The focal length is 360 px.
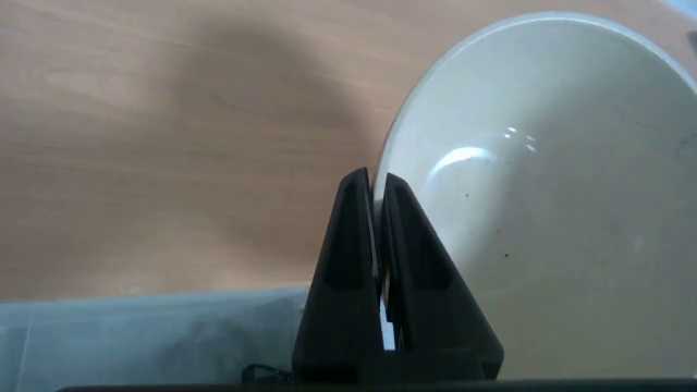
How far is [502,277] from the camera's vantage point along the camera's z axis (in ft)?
0.551

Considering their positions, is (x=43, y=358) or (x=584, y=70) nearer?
(x=584, y=70)

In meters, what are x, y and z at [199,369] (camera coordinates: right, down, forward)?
(-0.338, 0.388, 0.802)

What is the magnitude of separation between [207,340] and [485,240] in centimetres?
82.3

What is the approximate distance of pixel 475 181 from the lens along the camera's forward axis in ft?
0.555

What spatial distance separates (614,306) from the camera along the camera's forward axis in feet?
0.482

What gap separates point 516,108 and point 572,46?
0.031 metres

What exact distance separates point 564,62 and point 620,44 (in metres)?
0.019

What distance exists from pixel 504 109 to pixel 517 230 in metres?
0.058

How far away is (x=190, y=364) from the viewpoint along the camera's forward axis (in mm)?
795

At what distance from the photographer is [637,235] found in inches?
5.94

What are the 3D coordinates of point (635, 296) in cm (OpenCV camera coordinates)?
(11.8, 4.0, 14.5)

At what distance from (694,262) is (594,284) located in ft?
0.113

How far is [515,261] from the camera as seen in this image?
0.168 m

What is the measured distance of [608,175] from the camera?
0.518 feet

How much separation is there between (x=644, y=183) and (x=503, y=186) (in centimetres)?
5.6

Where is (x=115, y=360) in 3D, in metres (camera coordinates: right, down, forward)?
(-0.485, 0.337, 0.731)

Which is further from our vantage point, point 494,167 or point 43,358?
point 43,358

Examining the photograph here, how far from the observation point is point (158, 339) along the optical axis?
77.5 centimetres

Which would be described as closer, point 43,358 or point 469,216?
point 469,216

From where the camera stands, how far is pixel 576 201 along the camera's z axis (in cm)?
16.4
